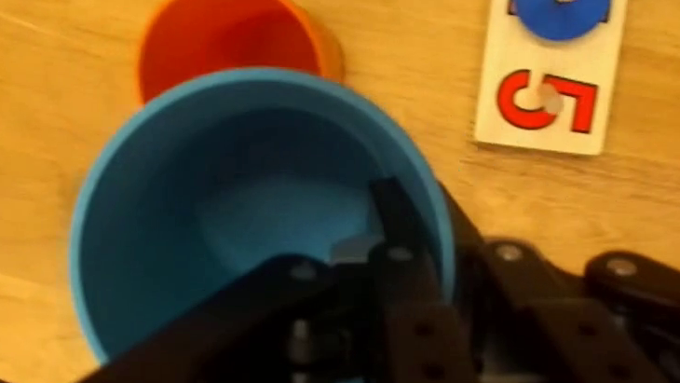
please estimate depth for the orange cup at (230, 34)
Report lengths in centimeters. 31.6 centimeters
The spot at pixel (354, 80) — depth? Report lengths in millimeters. 330 millimeters
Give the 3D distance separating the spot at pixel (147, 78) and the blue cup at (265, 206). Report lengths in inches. 3.9 inches
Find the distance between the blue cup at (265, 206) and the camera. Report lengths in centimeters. 20.2 centimeters
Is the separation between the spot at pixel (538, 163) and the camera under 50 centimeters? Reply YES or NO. YES
